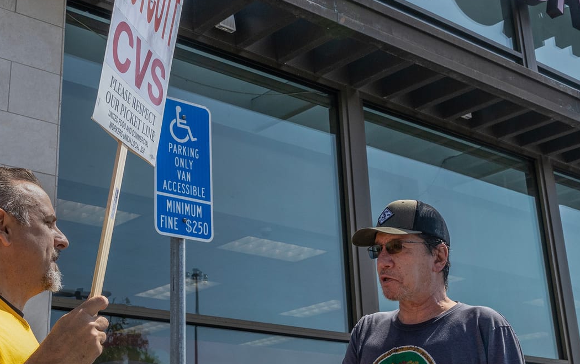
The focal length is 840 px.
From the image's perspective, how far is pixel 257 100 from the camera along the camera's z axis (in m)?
6.67

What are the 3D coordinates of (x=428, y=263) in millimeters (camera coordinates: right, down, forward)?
(536, 319, 3313)

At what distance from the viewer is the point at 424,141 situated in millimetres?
7947

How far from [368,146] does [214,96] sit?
1.65m

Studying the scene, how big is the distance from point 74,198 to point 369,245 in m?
2.47

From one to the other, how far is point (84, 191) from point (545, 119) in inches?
187

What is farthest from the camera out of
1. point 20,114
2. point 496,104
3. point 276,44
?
point 496,104

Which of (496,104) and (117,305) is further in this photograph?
(496,104)

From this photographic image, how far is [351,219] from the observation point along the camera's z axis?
22.1 ft

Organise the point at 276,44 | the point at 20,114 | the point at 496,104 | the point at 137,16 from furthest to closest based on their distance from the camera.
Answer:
the point at 496,104 → the point at 276,44 → the point at 20,114 → the point at 137,16

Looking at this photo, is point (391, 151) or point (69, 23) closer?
point (69, 23)

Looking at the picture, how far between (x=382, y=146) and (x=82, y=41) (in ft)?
9.80

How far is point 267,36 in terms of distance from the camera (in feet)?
21.4

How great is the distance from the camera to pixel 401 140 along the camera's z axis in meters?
7.73

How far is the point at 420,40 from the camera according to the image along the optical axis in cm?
696

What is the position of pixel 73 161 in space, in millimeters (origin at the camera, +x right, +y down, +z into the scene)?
(-1409, -135, 5344)

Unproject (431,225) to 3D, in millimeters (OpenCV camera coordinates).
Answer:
(560, 172, 3391)

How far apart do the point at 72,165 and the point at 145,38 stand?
2.63 meters

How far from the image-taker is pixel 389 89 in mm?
7470

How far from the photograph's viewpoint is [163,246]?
5.59m

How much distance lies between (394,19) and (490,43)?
187 centimetres

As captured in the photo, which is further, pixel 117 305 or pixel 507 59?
pixel 507 59

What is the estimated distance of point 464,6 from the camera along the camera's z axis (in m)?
8.39
